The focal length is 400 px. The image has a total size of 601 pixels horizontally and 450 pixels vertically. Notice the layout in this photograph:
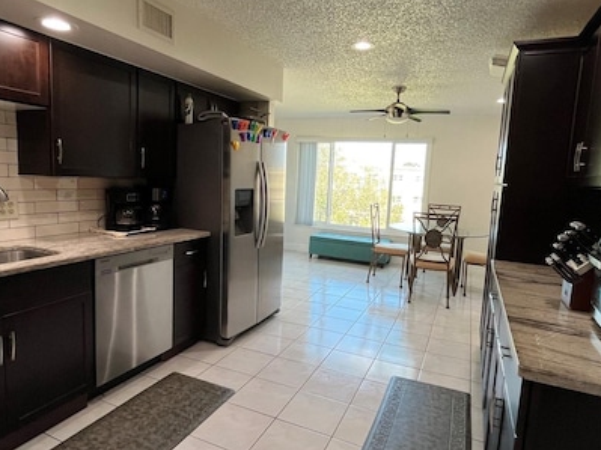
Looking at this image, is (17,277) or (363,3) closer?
(17,277)

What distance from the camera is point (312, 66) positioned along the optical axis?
3718 mm

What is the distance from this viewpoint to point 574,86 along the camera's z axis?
7.50 ft

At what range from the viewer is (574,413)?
1070mm

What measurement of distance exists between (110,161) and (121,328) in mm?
1099

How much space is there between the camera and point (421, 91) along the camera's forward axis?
461 centimetres

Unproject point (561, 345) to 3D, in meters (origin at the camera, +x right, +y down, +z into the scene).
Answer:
(0.82, 0.38, 1.25)

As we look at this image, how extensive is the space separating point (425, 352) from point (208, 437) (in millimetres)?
1906

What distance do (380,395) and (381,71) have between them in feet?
9.40

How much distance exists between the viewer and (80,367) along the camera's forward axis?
2220mm

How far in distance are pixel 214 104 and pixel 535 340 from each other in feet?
10.2

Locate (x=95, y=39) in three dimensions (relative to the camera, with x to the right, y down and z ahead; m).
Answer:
(-1.16, -1.04, 2.22)

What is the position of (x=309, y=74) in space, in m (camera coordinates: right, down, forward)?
(0.09, -1.52, 3.99)

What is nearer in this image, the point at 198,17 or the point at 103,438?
the point at 103,438

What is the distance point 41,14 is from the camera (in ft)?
6.18

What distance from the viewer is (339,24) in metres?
2.68

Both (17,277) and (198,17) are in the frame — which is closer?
(17,277)

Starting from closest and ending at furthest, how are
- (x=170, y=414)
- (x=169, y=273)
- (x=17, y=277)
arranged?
(x=17, y=277), (x=170, y=414), (x=169, y=273)

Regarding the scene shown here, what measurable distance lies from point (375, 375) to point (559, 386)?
1.91 metres

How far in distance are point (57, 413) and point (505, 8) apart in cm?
342

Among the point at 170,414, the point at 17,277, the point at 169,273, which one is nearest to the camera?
the point at 17,277

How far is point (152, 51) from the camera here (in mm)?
2399

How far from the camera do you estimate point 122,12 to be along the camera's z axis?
2.12 m
